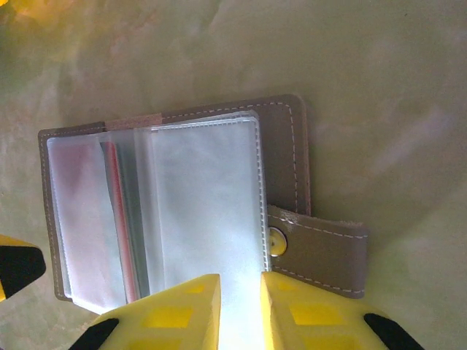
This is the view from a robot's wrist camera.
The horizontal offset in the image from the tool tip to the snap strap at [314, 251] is 0.9 inches to the right.
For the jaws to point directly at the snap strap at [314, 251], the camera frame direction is up.
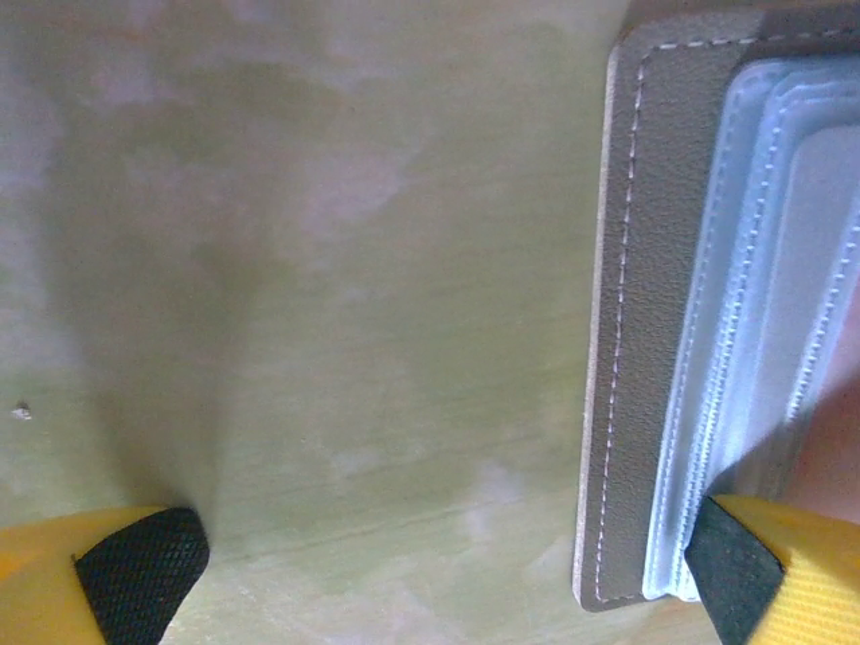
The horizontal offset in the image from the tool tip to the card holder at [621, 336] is 1.1 inches to the right.
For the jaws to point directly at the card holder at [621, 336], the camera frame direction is up.
